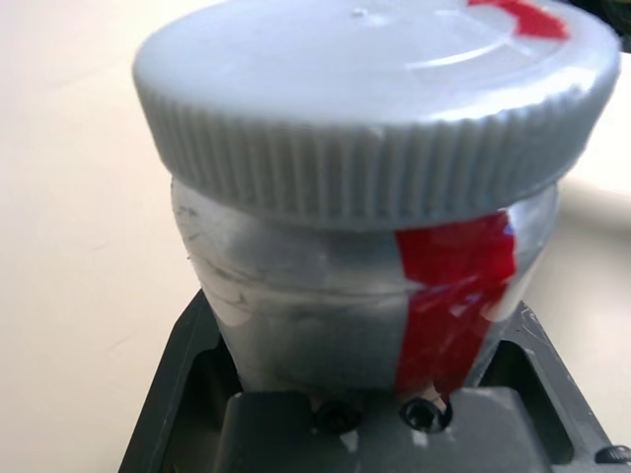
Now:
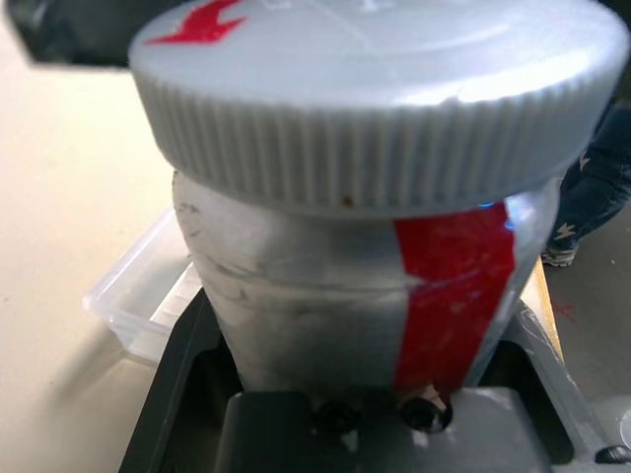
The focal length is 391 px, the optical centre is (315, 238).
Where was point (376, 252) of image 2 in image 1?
moved
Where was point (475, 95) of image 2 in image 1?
moved
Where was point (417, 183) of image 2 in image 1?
moved
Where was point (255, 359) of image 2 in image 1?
on the gripper
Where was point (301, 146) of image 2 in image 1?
moved
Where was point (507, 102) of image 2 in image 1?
moved
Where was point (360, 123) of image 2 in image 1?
moved
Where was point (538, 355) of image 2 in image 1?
on the gripper
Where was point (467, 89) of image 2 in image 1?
moved
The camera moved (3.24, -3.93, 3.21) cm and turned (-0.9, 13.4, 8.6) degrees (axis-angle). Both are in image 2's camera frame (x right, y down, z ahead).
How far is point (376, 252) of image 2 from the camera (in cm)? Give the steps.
In image 1: it moved, so can't triangulate
Depth ≈ 5.1 cm
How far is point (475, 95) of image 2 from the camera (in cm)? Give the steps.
In image 1: it moved, so can't triangulate
Depth ≈ 4.2 cm
